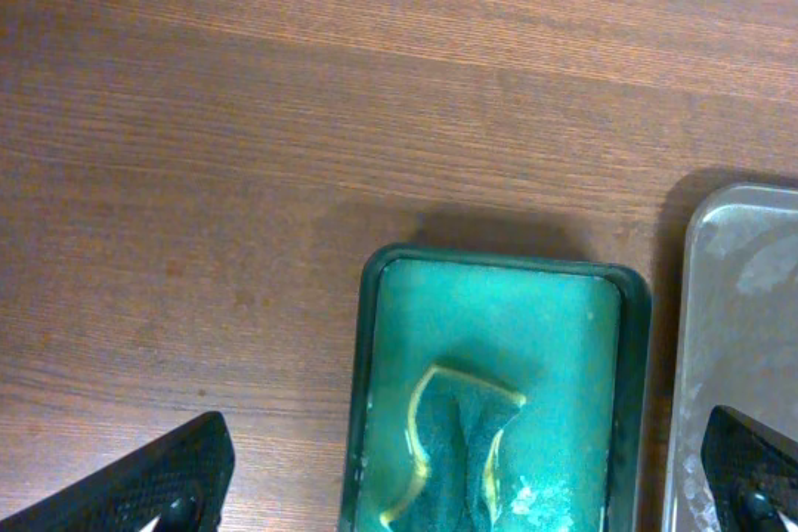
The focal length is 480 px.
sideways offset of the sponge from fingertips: 0.6 cm to the left.
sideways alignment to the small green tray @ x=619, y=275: 10.2 cm to the right.
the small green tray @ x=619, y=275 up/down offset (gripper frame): 7.6 cm down.
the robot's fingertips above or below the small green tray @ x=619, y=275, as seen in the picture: Below.
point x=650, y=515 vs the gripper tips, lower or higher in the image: Lower.
